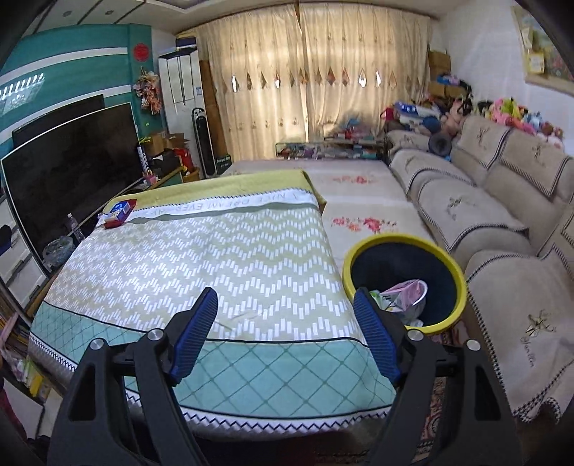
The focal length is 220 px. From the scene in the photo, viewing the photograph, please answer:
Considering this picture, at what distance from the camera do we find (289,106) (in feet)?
8.470

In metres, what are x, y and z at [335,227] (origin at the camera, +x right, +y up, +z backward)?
(0.302, 0.043, -1.292)

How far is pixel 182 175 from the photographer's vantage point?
2.257 meters

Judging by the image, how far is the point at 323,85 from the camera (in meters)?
2.321

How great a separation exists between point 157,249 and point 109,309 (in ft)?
0.489

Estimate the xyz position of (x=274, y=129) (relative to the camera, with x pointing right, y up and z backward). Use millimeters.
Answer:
(-145, 1418, -2749)

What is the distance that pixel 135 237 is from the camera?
402 millimetres

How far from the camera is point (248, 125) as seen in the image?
8.952 ft

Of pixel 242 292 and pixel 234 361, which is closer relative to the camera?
pixel 234 361

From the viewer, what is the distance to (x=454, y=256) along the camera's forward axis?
0.800 metres

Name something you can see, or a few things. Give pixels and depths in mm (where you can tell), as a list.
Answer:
- round bin (455,283): 307 mm
- beige sofa (502,215)

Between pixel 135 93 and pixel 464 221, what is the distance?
10.284 feet

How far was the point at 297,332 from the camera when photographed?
0.738 feet

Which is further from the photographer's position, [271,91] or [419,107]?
[271,91]

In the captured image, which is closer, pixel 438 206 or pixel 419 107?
pixel 438 206

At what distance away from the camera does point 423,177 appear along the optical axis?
1262mm

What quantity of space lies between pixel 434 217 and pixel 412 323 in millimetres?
919

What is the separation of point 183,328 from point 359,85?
3.020 metres
